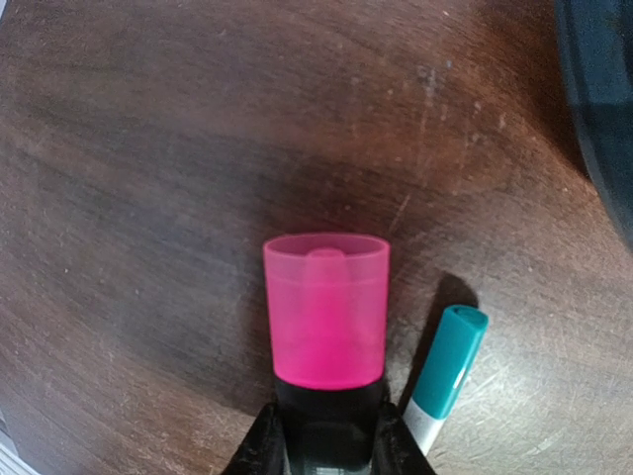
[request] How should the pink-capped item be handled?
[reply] Grip it by its dark body rather than the cap, so the cap doesn't come off.
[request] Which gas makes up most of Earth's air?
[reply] Nitrogen.
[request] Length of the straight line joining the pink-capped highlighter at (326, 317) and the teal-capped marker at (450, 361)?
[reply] 36 millimeters
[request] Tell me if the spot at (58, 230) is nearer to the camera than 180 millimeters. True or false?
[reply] true
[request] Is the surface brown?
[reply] Yes, the surface is brown and looks like wood.
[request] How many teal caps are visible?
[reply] Just one.
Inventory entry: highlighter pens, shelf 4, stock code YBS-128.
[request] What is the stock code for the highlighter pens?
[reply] YBS-128
